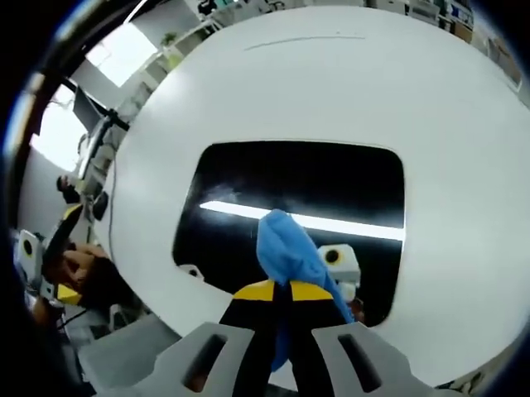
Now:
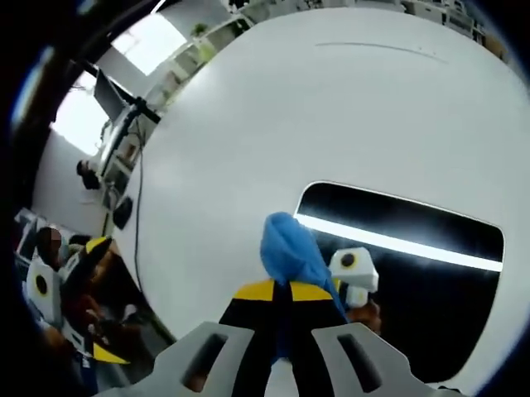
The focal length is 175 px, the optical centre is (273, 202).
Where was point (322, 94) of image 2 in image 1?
[233, 89]
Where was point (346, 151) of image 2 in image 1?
[236, 123]
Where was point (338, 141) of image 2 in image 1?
[232, 118]
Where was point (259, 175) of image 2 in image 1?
[185, 151]
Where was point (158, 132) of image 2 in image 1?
[129, 138]
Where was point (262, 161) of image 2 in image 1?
[187, 142]
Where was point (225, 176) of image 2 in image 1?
[167, 157]
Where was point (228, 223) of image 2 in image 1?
[165, 186]
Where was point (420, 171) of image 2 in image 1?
[290, 122]
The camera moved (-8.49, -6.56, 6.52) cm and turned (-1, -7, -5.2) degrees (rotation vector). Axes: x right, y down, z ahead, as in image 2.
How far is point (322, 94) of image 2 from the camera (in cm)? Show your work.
Same point in image 1: (233, 89)
Lens distortion: too large to triangulate
Estimated depth ≈ 19.2 cm
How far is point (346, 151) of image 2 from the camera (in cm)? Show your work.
Same point in image 1: (236, 123)
Lens distortion: too large to triangulate
Estimated depth ≈ 15.5 cm
